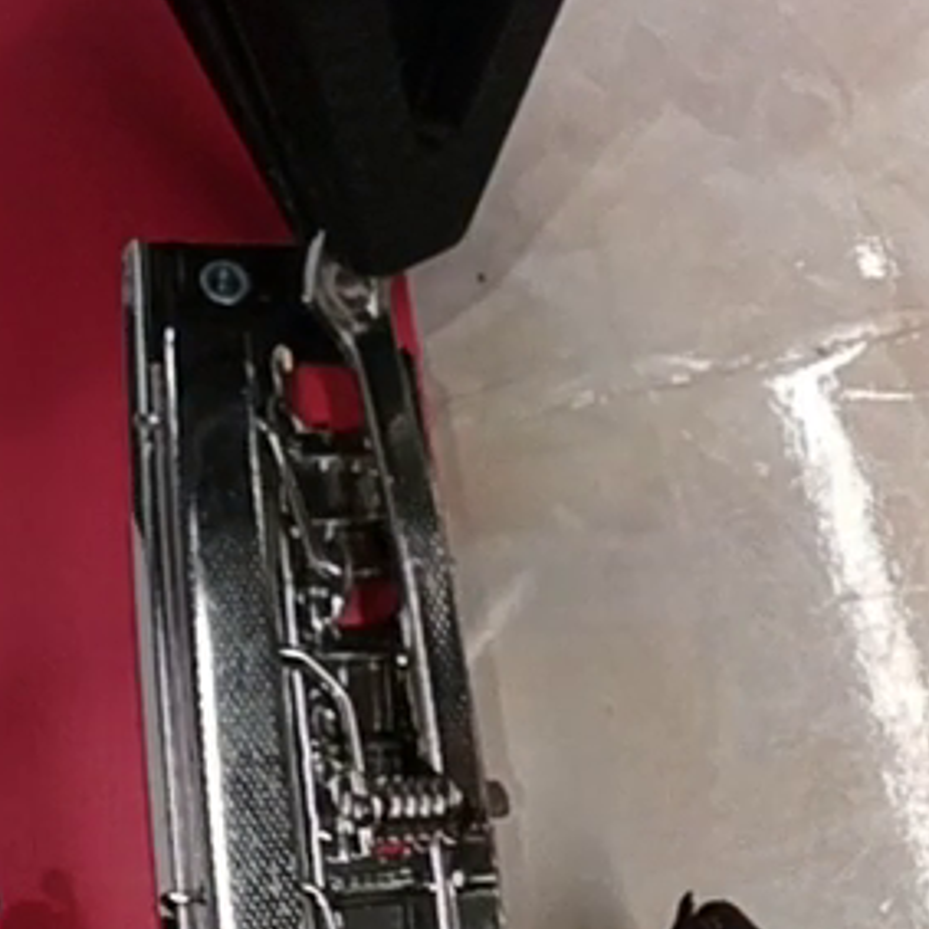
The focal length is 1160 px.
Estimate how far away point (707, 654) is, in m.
0.12
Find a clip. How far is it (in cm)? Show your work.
Pixel: (320, 753)
Edges: (147, 704), (467, 677)
Size in pixels = sqrt((467 - 147)^2 + (704 - 677)^2) = 321 px
Real size: about 3.2 cm
Depth = focal length * real size / size in pixels = 1160 * 3.2 / 321 = 11.6 cm
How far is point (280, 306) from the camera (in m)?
0.13
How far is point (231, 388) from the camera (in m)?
0.12
